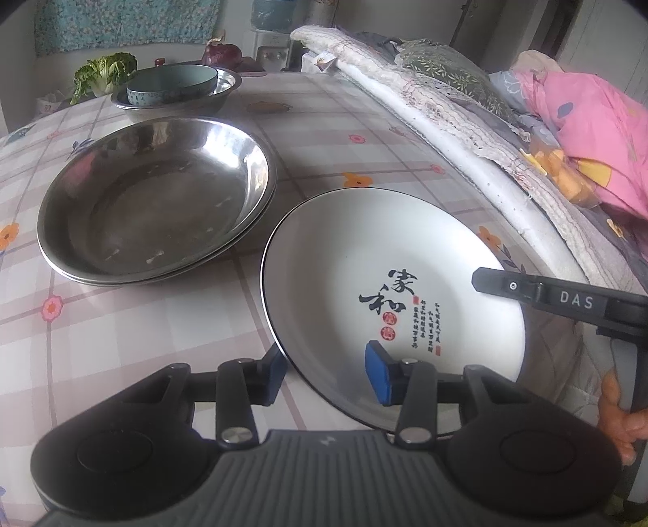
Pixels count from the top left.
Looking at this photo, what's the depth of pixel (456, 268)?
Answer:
0.211 m.
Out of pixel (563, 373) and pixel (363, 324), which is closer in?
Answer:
Pixel (363, 324).
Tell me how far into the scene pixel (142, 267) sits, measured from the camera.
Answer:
0.181 m.
